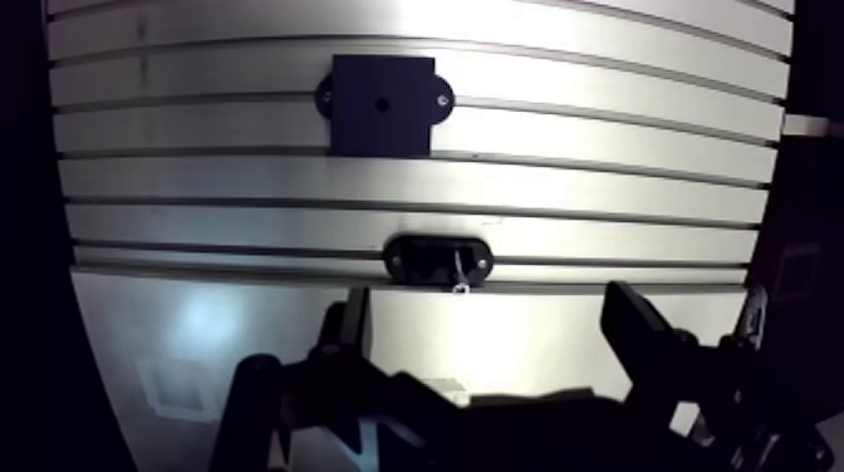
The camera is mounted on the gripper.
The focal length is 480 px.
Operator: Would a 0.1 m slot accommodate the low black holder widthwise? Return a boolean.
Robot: True
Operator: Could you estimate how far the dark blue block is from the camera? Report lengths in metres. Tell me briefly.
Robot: Roughly 0.344 m.
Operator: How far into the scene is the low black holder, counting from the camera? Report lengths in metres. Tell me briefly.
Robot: Approximately 0.450 m.
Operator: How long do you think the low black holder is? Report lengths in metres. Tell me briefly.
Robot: Roughly 0.106 m.
